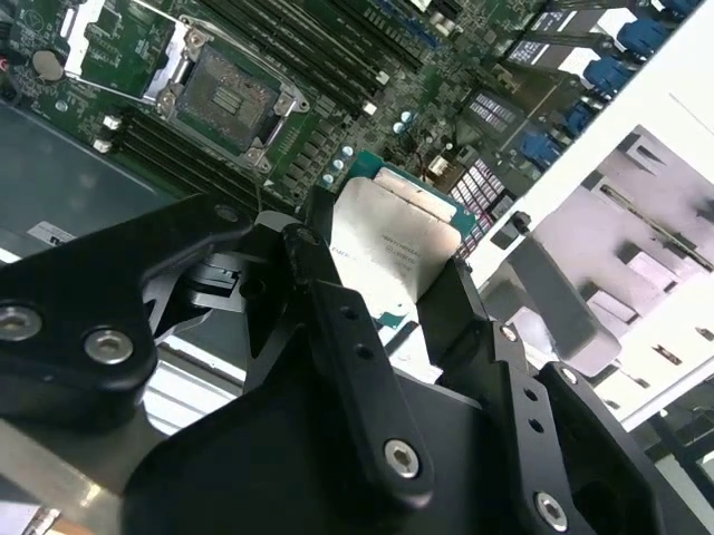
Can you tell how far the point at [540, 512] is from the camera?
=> Approximately 2.6 in.
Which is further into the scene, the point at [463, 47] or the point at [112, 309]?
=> The farther one is the point at [463, 47].
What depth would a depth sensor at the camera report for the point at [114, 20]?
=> The camera is 11.7 in from the point at [114, 20].
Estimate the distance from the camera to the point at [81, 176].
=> About 12.1 in from the camera.
